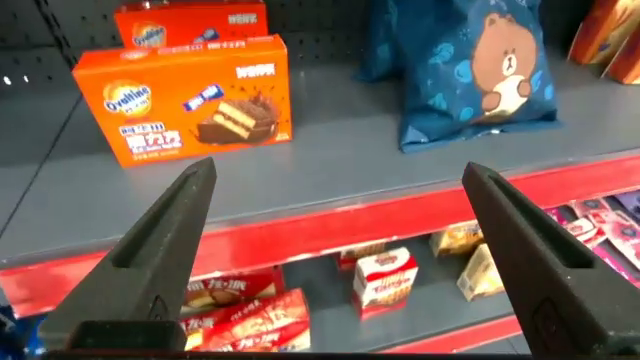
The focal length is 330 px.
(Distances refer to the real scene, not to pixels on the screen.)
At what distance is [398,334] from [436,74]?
509mm

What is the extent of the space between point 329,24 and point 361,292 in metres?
0.465

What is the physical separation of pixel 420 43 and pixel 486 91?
0.086 metres

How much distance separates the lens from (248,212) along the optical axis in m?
0.294

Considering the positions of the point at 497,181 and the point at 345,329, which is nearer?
the point at 497,181

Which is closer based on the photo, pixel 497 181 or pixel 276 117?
pixel 497 181

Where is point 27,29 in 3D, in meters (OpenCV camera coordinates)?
(-0.355, -0.181, 0.400)

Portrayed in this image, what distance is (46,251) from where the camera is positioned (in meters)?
0.259

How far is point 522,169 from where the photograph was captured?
338 mm

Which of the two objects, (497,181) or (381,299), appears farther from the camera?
(381,299)

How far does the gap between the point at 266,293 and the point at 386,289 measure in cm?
23.0

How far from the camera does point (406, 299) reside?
664mm

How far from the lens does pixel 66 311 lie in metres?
0.064

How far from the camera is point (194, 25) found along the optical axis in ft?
1.349

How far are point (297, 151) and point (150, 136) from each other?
148mm

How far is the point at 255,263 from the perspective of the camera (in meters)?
0.299

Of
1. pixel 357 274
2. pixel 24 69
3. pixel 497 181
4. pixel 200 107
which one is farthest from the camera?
pixel 357 274

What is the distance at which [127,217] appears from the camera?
28.7 cm

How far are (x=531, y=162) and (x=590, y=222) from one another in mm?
507

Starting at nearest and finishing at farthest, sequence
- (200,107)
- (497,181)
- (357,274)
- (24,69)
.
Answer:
(497,181)
(200,107)
(24,69)
(357,274)

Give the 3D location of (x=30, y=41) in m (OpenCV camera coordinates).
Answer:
(-0.359, -0.170, 0.408)

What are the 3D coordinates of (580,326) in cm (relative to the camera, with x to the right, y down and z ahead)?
(5.4, 3.0, 6.7)

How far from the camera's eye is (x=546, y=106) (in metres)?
0.375
